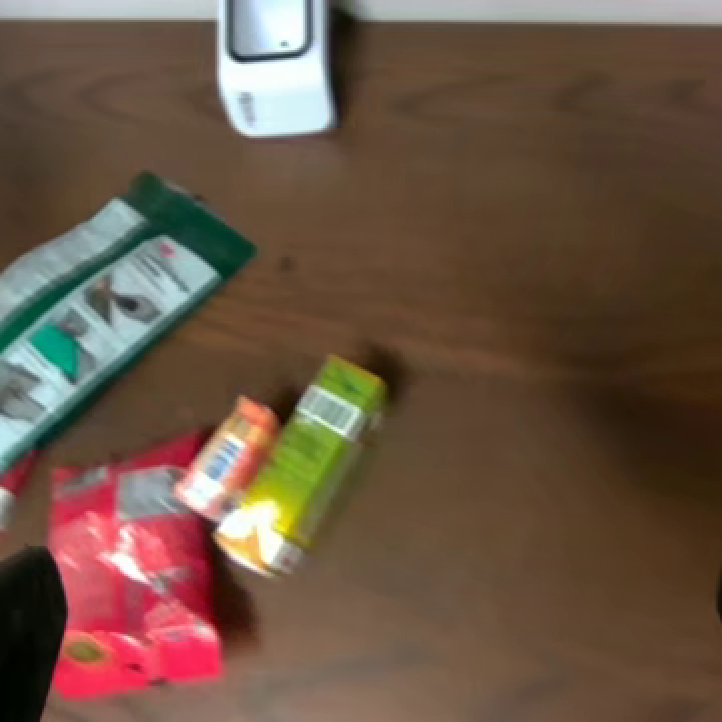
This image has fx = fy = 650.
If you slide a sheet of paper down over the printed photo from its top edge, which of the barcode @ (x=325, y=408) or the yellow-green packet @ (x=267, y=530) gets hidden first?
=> the barcode
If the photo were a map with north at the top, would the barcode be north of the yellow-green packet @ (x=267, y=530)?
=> yes
